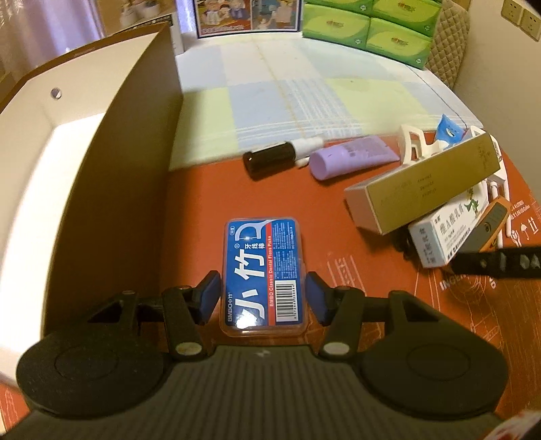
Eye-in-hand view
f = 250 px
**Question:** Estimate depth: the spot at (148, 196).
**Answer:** 7.2 inches.

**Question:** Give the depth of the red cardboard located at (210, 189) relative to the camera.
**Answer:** 9.3 inches.

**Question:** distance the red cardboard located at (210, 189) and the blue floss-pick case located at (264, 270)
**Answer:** 4.6 inches.

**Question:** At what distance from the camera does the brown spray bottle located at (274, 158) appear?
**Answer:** 9.2 inches.

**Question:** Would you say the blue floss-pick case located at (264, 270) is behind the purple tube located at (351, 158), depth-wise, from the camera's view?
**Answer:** No.

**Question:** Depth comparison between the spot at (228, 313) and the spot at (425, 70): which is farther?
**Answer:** The spot at (425, 70).

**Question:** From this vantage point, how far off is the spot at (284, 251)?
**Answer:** 6.1 inches.

